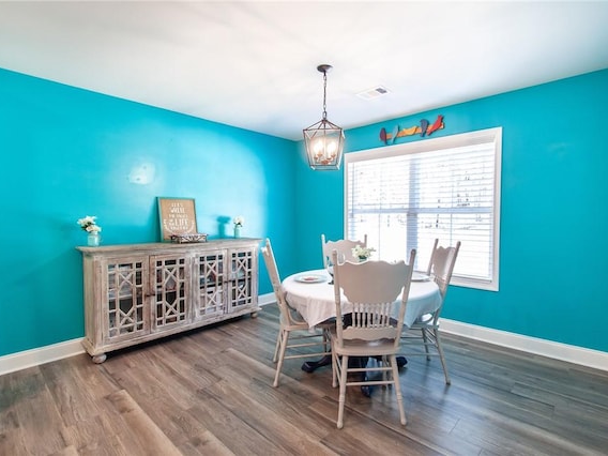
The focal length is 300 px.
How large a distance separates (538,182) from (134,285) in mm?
3975

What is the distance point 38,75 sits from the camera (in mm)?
2774

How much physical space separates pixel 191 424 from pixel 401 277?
1633 millimetres

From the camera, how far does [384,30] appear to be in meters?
1.99

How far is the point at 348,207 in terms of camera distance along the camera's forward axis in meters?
4.35

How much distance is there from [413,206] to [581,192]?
157 centimetres

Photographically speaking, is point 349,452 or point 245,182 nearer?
point 349,452

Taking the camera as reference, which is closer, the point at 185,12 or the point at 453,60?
the point at 185,12

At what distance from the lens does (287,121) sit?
13.1ft

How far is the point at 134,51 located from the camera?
2349 mm

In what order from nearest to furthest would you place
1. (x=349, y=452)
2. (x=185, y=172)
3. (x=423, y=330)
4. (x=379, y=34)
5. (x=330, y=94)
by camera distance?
(x=349, y=452) < (x=379, y=34) < (x=423, y=330) < (x=330, y=94) < (x=185, y=172)

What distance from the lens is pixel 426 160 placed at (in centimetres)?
355

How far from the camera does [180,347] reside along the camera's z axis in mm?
3142

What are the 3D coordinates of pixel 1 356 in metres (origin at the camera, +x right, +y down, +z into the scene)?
(-2.53, 1.08, 2.67)

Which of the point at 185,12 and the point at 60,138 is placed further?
the point at 60,138

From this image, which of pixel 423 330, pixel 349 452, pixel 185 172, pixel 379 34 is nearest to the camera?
pixel 349 452

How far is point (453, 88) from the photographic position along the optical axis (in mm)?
2873

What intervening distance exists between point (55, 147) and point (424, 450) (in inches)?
149

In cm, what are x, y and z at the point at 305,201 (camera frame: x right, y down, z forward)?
(4, -43, 495)

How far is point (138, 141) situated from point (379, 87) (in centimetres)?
263

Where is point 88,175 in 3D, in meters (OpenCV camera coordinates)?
(-2.12, -0.52, 3.09)

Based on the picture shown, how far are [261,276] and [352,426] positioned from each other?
2.95m

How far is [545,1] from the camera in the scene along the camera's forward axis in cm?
168
